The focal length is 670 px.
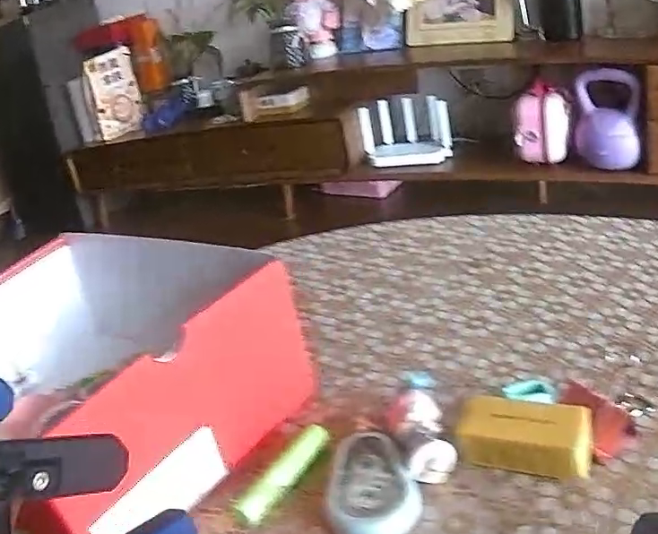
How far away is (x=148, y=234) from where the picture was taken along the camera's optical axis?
7.695 ft

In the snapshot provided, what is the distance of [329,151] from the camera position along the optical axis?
195.9 centimetres

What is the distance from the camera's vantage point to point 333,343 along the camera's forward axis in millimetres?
524

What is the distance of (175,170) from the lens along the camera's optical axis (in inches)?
87.67

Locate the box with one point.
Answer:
(216, 369)

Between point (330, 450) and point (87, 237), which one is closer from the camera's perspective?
point (330, 450)

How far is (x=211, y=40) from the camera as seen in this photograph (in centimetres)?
232.4

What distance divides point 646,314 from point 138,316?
0.421 meters

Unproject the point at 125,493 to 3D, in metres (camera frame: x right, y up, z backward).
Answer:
(-0.113, -0.119, -0.338)

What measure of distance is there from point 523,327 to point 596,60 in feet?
4.180

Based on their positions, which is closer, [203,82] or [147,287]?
[147,287]

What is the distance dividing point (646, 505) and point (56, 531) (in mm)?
325

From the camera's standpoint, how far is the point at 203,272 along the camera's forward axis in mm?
483

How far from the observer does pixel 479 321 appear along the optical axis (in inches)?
20.09

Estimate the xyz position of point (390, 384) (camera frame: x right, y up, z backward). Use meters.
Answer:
(0.042, -0.082, -0.460)

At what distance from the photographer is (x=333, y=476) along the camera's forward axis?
363mm

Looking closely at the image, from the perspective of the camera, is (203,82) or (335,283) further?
(203,82)

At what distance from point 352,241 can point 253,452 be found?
324 mm
